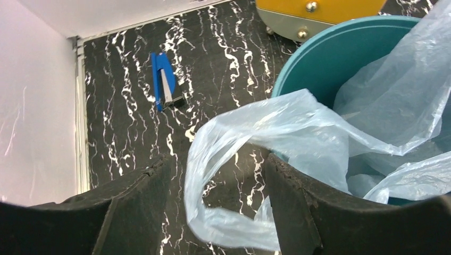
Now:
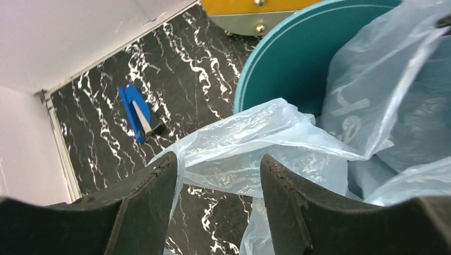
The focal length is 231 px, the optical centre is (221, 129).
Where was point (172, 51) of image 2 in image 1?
[211, 34]
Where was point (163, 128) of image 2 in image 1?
[183, 102]
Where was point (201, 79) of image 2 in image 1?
[231, 67]
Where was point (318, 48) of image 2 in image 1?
[359, 61]
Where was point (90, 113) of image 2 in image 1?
[117, 70]
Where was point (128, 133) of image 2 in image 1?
[148, 98]
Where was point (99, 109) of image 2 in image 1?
[126, 68]
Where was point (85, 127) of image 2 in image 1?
[109, 82]
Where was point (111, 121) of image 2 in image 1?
[135, 83]
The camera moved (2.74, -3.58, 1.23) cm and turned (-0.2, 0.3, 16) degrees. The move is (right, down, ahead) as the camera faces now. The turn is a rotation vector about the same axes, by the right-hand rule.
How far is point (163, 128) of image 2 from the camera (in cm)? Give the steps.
In image 1: (183, 102)
Lens distortion: small
With the camera's turn undone = (183, 102) rotated by (0.2, -0.3, -16) degrees = (176, 113)
Parallax in y = 113 - 128 = -15 px
Pixels from centre = 113 - 129 = -16 px
Depth = (focal length * move down - pixels from centre * move ahead) / parallax = (231 * (-3.58) - (-16) * 1.23) / (-15) = (-826.98 - (-19.68)) / (-15) = -807.3 / (-15) = 53.8 cm
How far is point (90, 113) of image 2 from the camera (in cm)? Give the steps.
In image 1: (117, 70)
Lens distortion: small
With the camera's turn undone = (117, 70) rotated by (0.2, -0.3, -16) degrees = (103, 100)
Parallax in x = 103 - 90 = 13 px
Pixels from centre = 103 - 221 = -118 px
Depth = (focal length * move right - pixels from centre * move ahead) / parallax = (231 * 2.74 - (-118) * 1.23) / 13 = (632.94 - (-145.14)) / 13 = 778.08 / 13 = 59.9 cm
